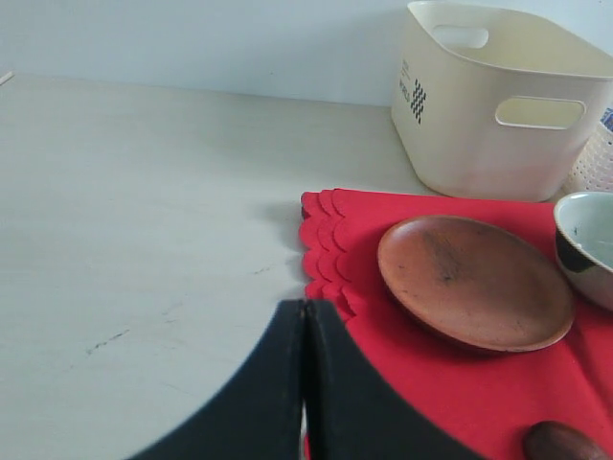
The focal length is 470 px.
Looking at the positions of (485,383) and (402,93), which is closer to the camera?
(485,383)

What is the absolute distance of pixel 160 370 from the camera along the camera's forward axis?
0.29 metres

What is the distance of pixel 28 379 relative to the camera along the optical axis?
28.0cm

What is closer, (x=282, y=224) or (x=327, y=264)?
(x=327, y=264)

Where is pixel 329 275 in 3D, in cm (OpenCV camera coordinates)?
(2.0, 5.2, 36.7)

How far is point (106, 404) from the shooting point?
0.27 metres

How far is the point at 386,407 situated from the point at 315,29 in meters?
0.59

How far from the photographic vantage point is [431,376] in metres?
0.30

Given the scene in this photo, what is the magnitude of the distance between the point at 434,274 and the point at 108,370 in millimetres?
241

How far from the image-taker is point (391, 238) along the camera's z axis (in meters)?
0.39

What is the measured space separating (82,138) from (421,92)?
14.39 inches

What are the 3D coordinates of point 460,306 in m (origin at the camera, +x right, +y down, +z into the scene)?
(0.114, 0.071, 0.348)

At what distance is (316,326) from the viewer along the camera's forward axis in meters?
0.10

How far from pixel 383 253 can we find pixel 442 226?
0.07 meters

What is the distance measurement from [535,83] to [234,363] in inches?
12.76

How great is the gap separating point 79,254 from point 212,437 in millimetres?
345

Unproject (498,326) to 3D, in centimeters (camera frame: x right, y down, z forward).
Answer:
(13.7, 8.3, 33.5)

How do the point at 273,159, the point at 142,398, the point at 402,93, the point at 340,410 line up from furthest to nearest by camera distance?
the point at 402,93 > the point at 273,159 > the point at 142,398 > the point at 340,410

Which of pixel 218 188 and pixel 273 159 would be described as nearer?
pixel 218 188

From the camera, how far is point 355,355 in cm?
8.9

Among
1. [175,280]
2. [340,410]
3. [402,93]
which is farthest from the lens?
[402,93]

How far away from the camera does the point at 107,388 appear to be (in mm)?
279

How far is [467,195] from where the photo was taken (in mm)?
475
